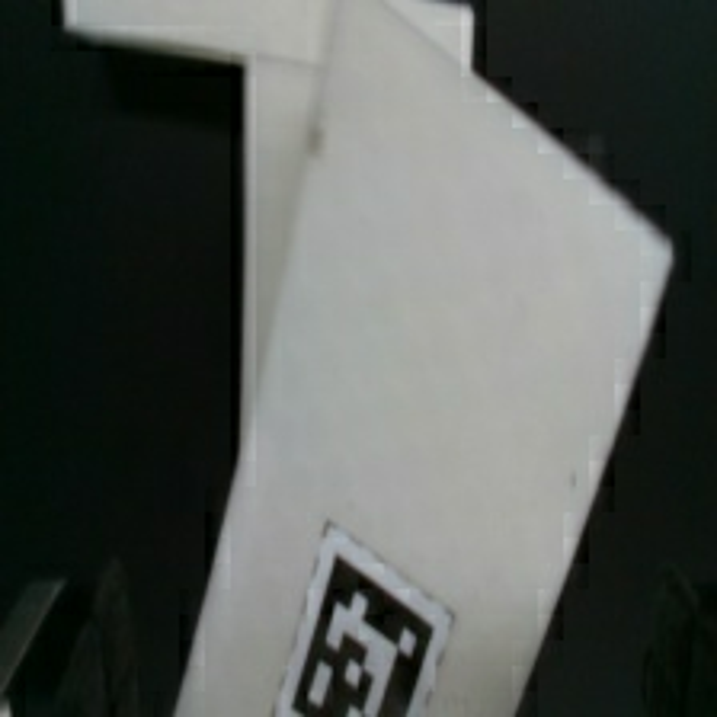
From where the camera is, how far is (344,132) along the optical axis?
0.08 m

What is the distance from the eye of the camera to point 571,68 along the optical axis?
25.3 cm

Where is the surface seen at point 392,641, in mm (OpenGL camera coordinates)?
(5, -30, -93)

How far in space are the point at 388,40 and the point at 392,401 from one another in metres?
0.03

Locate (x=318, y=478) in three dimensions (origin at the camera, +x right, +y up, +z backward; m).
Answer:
(-0.008, -0.012, -0.088)

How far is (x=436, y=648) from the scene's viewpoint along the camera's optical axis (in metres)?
0.09

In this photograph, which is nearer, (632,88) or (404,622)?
(404,622)

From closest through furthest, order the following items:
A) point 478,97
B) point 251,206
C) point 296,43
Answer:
point 478,97 → point 251,206 → point 296,43

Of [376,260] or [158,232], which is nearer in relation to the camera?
[376,260]

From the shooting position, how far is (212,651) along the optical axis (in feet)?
0.30

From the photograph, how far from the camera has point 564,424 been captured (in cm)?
8.6

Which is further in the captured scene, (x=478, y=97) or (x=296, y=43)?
(x=296, y=43)

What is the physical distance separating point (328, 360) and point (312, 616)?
2.7 cm

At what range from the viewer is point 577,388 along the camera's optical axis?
0.280ft

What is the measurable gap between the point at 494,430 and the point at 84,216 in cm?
22.8

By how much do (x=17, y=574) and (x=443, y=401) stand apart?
0.27m

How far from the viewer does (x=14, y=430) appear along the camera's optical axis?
255mm

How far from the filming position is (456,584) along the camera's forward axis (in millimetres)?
91

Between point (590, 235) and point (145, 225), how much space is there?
0.726ft

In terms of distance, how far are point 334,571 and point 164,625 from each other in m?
0.22

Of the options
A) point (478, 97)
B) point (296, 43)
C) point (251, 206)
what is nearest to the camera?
point (478, 97)

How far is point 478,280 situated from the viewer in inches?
3.25

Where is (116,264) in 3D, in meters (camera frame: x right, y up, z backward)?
(-0.121, 0.025, -0.249)
